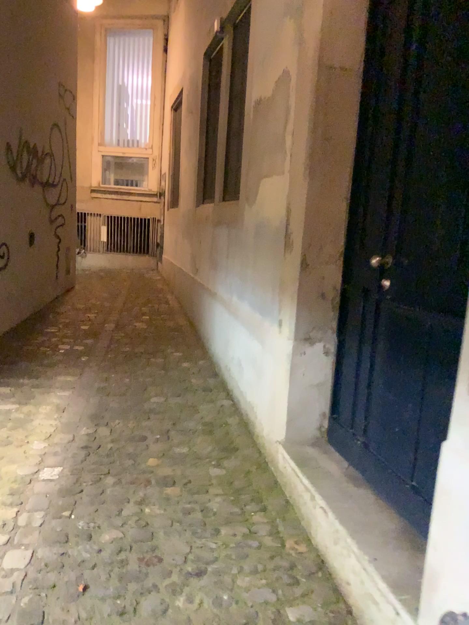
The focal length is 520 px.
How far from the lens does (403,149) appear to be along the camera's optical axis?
182cm

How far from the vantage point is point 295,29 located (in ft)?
7.31

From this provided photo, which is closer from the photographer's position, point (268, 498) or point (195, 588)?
point (195, 588)

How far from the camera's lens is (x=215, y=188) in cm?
436

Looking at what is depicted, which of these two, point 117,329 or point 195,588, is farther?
point 117,329

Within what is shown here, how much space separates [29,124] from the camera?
4.26 meters

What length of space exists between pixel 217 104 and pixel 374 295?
2.89 meters

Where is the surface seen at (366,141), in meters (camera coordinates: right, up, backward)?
(0.53, 0.66, -2.08)

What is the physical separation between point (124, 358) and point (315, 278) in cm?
185

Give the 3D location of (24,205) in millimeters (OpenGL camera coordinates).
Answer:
(-1704, 820, -4215)

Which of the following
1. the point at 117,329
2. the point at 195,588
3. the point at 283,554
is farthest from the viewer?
the point at 117,329

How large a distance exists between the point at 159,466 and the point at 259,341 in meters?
0.77

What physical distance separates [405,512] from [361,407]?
18.4 inches

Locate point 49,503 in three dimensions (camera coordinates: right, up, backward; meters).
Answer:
(-0.71, -0.76, -2.00)

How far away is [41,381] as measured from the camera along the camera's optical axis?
3127mm

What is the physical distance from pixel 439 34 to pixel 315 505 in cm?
164

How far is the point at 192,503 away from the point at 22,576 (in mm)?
664

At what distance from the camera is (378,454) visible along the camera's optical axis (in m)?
1.92

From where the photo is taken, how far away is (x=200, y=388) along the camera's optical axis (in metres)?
3.22

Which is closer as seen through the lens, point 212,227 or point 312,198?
point 312,198

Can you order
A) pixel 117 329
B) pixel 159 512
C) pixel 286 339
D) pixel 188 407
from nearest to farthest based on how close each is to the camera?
1. pixel 159 512
2. pixel 286 339
3. pixel 188 407
4. pixel 117 329

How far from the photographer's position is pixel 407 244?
1793mm

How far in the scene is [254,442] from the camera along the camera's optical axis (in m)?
2.60
